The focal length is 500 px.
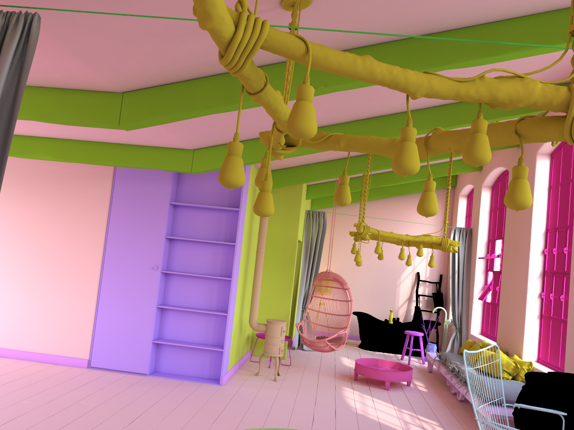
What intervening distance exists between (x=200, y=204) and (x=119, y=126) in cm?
307

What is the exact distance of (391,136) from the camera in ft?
19.0

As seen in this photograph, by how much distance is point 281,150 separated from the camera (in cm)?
286

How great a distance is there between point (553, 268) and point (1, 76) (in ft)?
21.6

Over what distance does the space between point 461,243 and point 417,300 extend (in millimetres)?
2200

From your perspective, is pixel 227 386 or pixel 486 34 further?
pixel 227 386

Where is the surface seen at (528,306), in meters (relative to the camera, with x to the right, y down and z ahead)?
(3.31, 1.18, 6.82)

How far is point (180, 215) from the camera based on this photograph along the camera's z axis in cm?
700

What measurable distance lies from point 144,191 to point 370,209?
21.3 feet

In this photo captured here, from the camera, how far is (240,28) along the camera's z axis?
60.9 inches

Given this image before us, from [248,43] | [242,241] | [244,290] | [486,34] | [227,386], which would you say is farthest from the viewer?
[244,290]

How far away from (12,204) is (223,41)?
658cm

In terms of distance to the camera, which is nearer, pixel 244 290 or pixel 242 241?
pixel 242 241

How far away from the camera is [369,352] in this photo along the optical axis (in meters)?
10.2

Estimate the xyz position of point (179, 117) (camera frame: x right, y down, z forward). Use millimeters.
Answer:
(-861, -826, 3965)

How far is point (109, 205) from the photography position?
687cm

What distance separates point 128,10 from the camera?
9.36 feet

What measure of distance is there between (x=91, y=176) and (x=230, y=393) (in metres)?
3.51

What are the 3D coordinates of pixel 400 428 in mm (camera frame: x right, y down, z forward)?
(1269, 2321, 5559)

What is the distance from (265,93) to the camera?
191 centimetres

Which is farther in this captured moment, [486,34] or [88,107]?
[88,107]

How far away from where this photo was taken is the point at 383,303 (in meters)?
11.7

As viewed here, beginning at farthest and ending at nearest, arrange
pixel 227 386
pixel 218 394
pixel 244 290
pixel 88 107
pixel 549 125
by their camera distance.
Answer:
1. pixel 244 290
2. pixel 227 386
3. pixel 218 394
4. pixel 88 107
5. pixel 549 125
